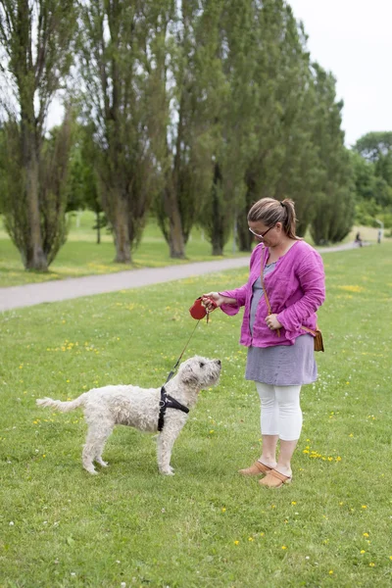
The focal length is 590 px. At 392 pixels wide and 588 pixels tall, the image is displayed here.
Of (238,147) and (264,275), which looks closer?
(264,275)

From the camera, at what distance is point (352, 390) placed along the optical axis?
800 cm

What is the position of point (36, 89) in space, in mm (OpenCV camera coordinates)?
(-5571, -7149, 20500)

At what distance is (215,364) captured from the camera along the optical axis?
5.06 meters

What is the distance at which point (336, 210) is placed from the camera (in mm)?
59688

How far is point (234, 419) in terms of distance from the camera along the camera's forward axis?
21.7 feet

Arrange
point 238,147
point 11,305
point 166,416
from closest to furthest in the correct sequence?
point 166,416
point 11,305
point 238,147

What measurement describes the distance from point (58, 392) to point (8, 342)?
320 centimetres

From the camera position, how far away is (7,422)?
6.31 m

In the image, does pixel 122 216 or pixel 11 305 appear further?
pixel 122 216

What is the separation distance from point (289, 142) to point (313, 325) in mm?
41805

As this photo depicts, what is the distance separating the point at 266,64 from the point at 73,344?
1307 inches

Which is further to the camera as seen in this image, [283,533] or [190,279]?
[190,279]

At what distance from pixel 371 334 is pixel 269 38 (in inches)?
1293

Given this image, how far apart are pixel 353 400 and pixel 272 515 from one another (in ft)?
11.6

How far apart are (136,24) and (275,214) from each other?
24.0 m

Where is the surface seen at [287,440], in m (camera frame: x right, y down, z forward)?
(0.75, 1.19, 4.77)

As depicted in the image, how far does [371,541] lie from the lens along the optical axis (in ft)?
13.1

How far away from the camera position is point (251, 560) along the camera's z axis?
3738 millimetres

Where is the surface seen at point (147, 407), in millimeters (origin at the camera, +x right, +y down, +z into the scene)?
(-421, 983, 5090)

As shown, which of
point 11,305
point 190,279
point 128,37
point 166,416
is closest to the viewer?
point 166,416

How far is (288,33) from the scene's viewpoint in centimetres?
4416

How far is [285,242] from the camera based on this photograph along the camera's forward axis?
4684 millimetres
